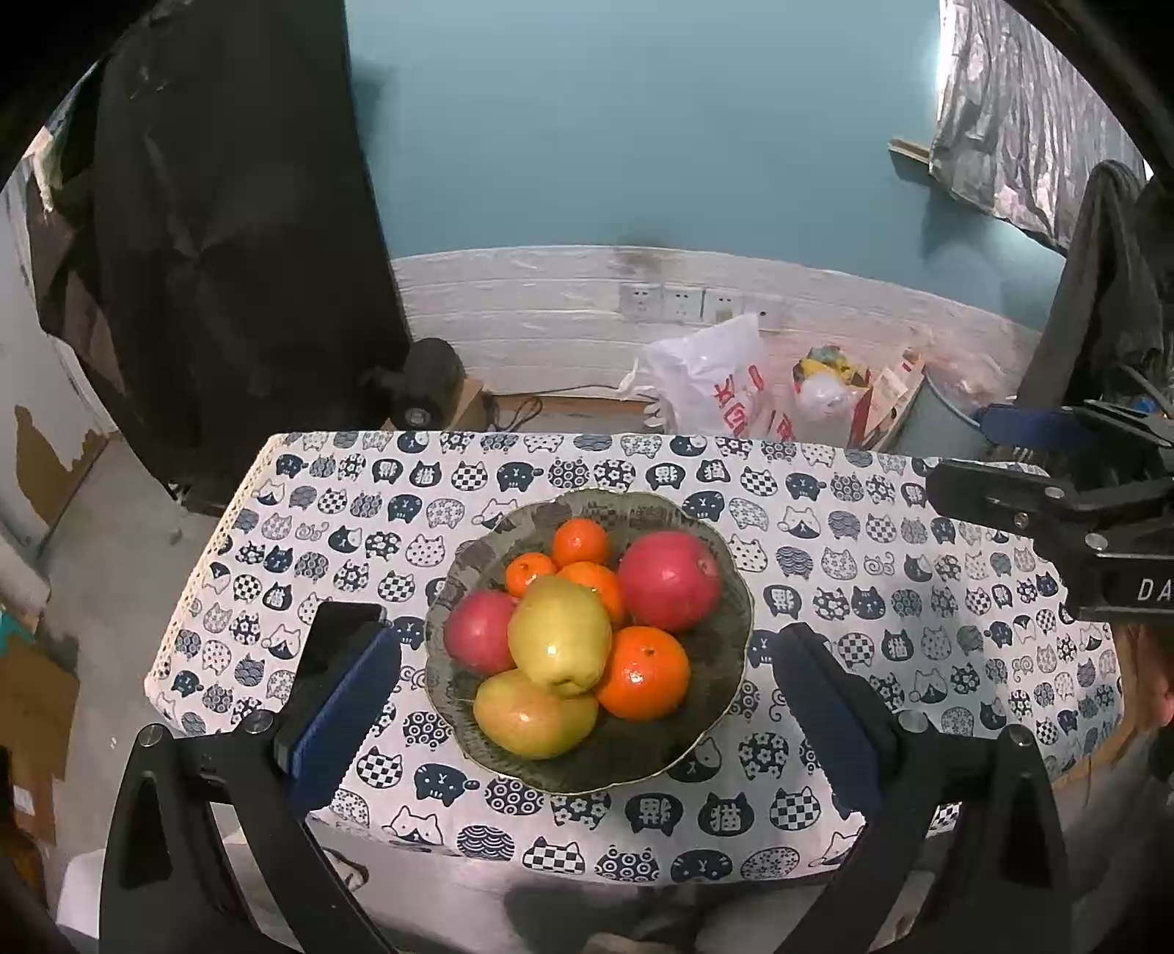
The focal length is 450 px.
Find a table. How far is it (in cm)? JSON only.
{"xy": [843, 505], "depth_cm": 42.2}
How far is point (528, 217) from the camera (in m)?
0.76
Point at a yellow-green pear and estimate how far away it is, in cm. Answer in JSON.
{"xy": [560, 635], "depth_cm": 24.8}
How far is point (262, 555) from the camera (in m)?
0.42
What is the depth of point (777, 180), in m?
0.62
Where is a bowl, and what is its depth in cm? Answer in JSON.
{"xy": [723, 652], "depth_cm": 31.5}
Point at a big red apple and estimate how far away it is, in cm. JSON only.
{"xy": [670, 581], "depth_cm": 29.5}
